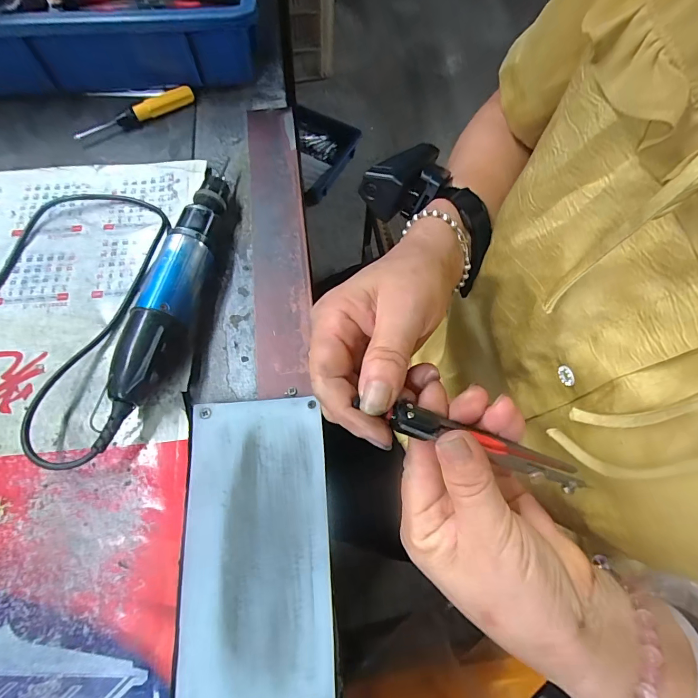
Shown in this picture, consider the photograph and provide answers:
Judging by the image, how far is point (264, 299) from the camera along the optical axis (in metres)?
0.335

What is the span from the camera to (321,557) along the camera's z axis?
0.254 m

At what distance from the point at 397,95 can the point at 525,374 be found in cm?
149.0

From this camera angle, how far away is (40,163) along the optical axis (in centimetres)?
39.2

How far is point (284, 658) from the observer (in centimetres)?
23.2

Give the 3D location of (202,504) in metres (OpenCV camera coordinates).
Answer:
(-0.099, 0.106, 0.265)

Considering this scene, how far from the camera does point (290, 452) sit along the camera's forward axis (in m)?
0.277

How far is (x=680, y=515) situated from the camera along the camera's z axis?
0.169 metres

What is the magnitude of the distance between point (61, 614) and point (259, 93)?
1.630 feet

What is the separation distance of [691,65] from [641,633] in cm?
24.0

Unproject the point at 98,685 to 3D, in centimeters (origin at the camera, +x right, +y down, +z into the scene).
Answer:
(-14.9, 20.0, 23.1)

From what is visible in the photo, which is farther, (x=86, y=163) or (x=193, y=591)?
(x=86, y=163)

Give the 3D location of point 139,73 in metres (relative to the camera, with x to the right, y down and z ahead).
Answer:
(-0.226, -0.298, 0.421)

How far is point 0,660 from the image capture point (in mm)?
236

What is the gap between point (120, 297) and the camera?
1.090 ft

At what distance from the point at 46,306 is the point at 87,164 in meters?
0.160

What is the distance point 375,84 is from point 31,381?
1.457 meters

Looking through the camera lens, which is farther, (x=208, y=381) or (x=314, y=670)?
(x=208, y=381)

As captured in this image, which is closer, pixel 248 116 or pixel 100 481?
pixel 100 481

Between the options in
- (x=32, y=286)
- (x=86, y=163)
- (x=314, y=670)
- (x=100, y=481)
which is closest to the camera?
(x=314, y=670)

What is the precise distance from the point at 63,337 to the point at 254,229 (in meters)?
0.183

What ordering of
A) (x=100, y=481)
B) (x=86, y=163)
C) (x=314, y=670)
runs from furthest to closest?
(x=86, y=163)
(x=100, y=481)
(x=314, y=670)

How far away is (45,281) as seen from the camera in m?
0.339
